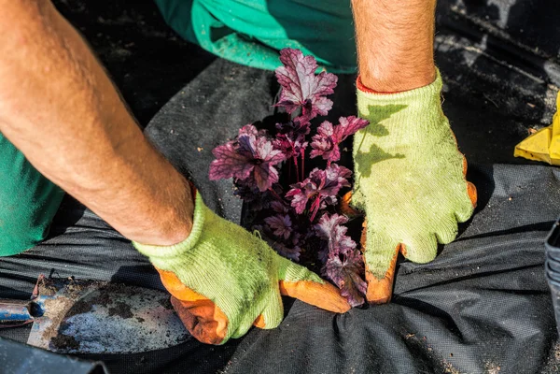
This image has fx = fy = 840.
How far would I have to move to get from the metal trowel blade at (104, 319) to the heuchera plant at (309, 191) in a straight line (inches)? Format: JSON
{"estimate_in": 9.6}

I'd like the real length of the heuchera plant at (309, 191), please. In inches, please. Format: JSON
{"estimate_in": 10.2}

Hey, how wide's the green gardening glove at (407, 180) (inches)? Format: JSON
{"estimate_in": 4.9}

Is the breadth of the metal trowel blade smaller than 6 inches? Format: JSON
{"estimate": true}

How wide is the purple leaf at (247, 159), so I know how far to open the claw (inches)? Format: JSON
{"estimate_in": 2.7}

